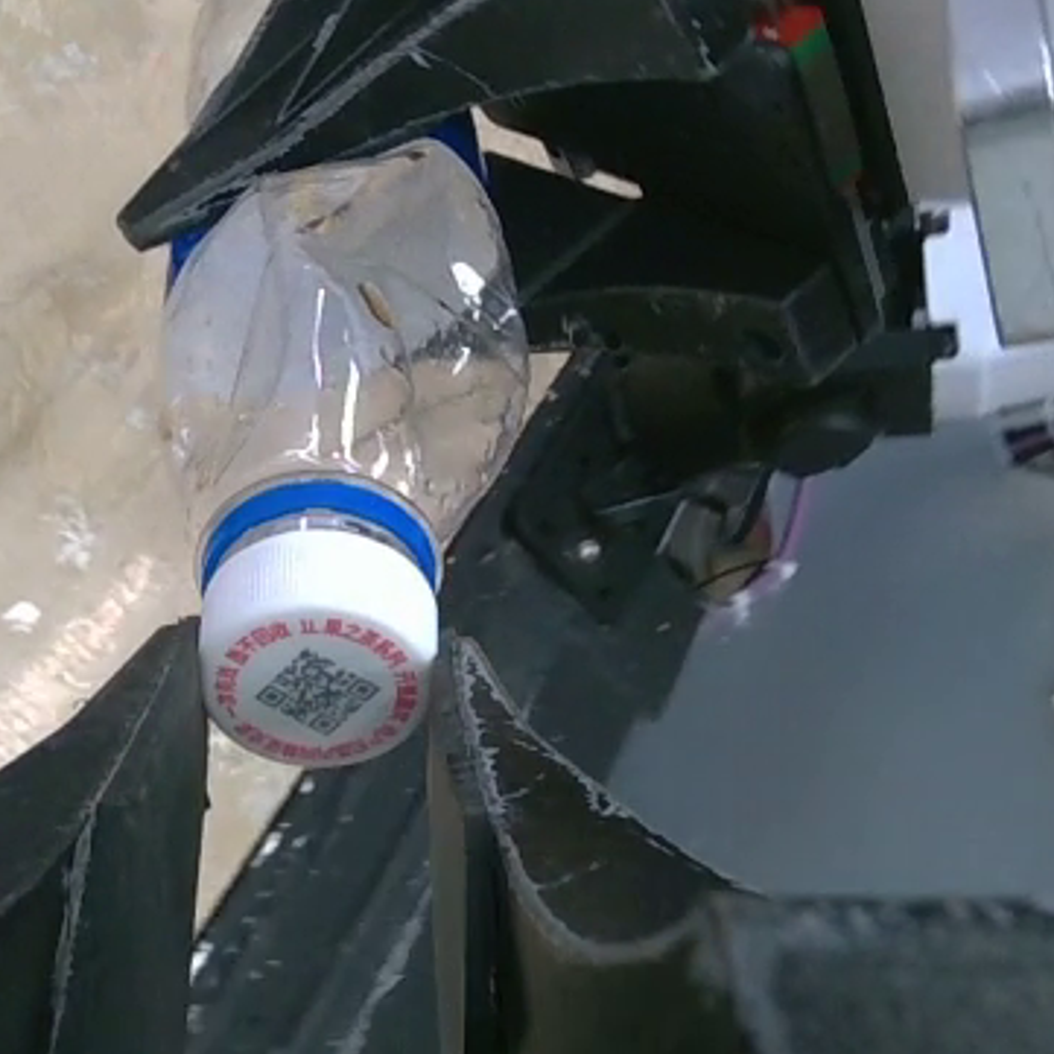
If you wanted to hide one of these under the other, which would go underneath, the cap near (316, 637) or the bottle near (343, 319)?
the cap
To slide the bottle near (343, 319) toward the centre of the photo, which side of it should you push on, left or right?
left
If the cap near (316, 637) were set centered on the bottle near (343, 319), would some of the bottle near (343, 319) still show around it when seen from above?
yes
